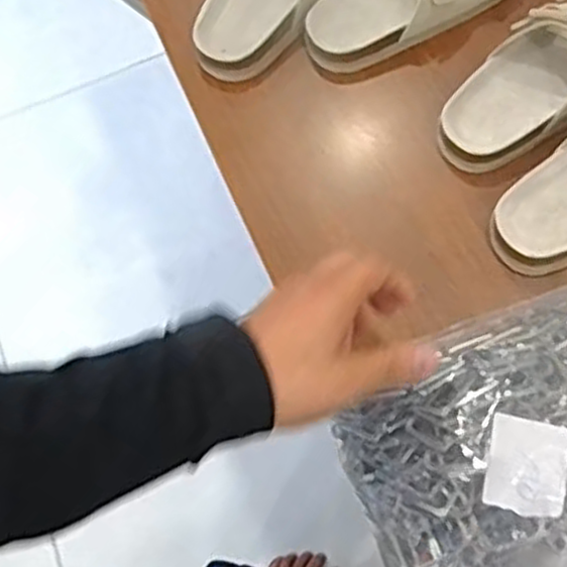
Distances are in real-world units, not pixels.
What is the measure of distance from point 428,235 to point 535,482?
20.9 cm

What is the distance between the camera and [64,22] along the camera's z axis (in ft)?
5.176

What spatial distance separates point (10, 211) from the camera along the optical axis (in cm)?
139.1

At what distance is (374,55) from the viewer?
0.645 meters

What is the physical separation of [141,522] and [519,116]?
89.0 cm

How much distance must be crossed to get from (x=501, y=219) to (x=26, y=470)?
0.358 m

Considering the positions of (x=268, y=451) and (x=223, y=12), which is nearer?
(x=223, y=12)

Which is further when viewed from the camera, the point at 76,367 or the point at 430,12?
the point at 430,12

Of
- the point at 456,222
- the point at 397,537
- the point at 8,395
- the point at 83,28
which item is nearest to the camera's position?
the point at 8,395

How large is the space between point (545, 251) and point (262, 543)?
2.658ft

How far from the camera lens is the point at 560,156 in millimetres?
560

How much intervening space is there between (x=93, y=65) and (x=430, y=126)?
1111 millimetres

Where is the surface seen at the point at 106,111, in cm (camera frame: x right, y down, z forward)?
(-33.2, -33.2, 149.1)

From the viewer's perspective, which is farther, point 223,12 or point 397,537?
point 223,12

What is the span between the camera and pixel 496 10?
64.6cm

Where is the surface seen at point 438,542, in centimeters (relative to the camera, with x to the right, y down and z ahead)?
(9.6, 15.5, 47.8)

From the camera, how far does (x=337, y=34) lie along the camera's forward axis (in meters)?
0.648

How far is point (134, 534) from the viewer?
1226 mm

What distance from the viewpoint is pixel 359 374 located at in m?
0.424

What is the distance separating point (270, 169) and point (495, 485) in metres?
0.303

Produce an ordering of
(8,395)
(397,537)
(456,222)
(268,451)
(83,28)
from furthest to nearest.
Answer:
(83,28) → (268,451) → (456,222) → (397,537) → (8,395)

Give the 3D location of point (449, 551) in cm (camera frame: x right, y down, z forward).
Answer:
(10.2, 16.0, 47.5)

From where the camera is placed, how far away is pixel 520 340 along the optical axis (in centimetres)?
52.0
